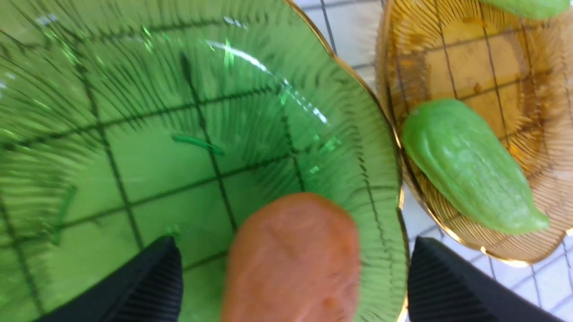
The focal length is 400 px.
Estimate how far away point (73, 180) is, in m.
0.183
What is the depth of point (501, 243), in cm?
28.1
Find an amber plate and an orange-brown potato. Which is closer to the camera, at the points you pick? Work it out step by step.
Amber plate: at (470, 58), depth ≈ 31.3 cm
Orange-brown potato: at (291, 264), depth ≈ 17.2 cm
Comparison: 17.2 < 31.3
Answer: orange-brown potato
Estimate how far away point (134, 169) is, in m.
0.195
